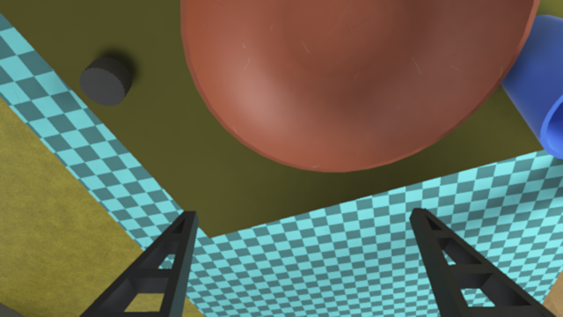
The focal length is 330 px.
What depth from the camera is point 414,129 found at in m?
0.24

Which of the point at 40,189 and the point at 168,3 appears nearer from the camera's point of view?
the point at 168,3

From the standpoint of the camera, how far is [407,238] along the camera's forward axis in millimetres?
381

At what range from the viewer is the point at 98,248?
1.74 metres

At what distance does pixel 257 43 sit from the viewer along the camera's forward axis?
218 millimetres

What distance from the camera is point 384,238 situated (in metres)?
0.38

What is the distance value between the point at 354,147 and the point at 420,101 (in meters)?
0.06

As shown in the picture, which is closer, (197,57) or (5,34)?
(197,57)

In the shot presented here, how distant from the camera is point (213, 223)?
0.36 metres

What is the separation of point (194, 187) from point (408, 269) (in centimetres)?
29.4

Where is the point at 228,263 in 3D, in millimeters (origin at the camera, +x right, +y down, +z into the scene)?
(-66, 131, 409)

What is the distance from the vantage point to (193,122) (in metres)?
0.27

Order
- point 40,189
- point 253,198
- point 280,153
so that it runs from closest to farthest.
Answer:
point 280,153 < point 253,198 < point 40,189

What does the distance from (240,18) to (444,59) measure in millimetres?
136

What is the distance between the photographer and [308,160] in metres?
0.24

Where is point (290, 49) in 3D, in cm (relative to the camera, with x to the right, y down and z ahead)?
(0.6, -7.5, 22.6)
